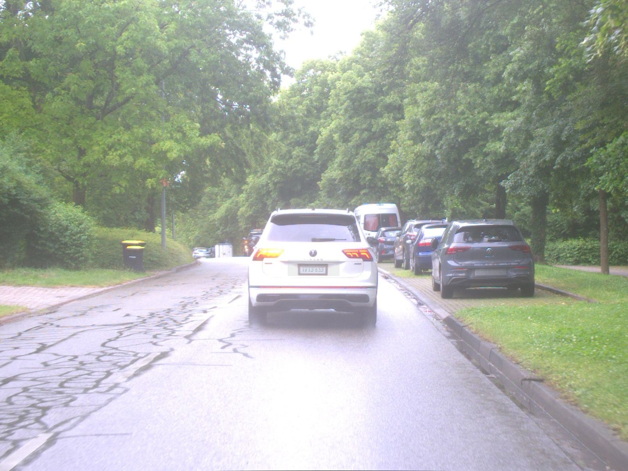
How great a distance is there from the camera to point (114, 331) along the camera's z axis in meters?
18.9

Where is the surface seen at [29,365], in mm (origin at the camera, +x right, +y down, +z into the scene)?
(-3068, 1393, 14542)

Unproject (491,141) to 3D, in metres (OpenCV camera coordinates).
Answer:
(7.24, -3.84, 54.89)

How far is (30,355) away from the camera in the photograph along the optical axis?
15.7 metres

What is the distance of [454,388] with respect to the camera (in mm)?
12163

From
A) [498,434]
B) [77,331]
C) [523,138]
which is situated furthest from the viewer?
[523,138]

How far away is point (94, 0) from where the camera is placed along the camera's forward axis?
4333 cm

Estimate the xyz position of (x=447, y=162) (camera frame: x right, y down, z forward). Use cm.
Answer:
(518, -281, 5203)

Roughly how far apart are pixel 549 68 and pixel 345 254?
24311 millimetres

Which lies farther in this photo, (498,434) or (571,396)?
(571,396)

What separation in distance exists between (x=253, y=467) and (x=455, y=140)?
43.3 m

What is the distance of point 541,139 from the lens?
138ft

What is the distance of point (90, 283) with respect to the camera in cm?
3258

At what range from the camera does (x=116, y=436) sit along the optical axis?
9.31m

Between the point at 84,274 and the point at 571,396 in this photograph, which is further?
the point at 84,274

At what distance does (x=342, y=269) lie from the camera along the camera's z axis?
17.7m

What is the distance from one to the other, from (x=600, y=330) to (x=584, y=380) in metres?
5.33

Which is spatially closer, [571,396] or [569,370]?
[571,396]

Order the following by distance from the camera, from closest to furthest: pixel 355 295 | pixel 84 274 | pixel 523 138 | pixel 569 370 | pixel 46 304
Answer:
pixel 569 370, pixel 355 295, pixel 46 304, pixel 84 274, pixel 523 138

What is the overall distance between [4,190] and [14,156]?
1.36 m

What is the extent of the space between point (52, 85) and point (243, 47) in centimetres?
891

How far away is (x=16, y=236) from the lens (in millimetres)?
36672

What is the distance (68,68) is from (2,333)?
3067 centimetres
